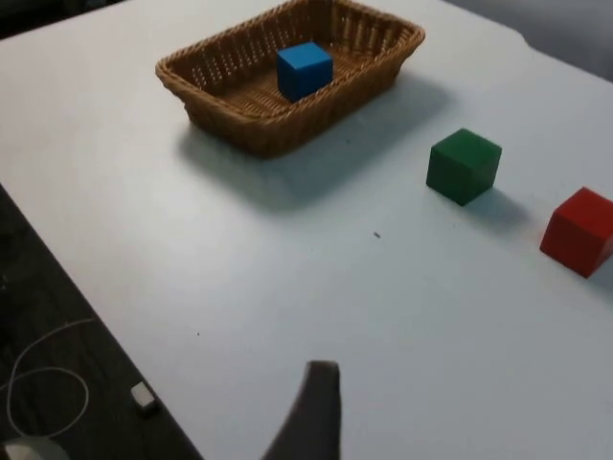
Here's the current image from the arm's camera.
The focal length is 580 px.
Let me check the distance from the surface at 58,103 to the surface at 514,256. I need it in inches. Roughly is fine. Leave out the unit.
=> 22
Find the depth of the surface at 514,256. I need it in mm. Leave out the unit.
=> 537
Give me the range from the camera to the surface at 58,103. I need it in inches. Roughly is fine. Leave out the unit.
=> 29
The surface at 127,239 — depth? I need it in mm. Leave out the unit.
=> 563
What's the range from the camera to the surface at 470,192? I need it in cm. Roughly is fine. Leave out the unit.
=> 58
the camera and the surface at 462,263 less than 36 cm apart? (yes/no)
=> no
